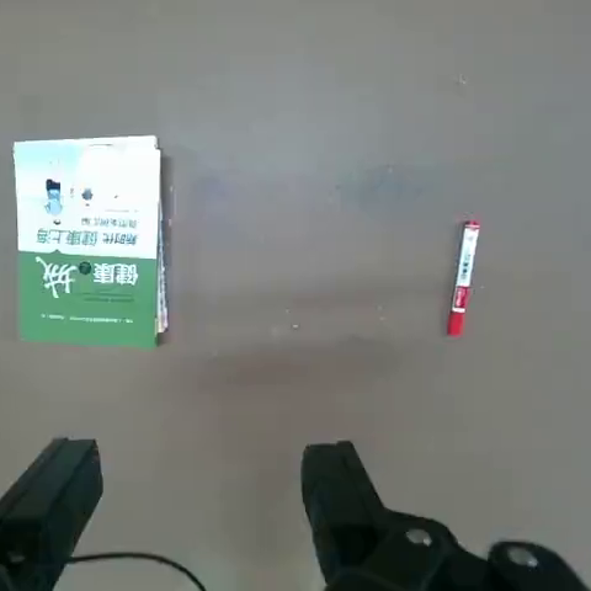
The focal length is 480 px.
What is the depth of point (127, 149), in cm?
55.8
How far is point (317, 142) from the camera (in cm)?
57.5
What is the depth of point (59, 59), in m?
0.577
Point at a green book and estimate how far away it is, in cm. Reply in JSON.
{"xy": [88, 193], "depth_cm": 56.1}
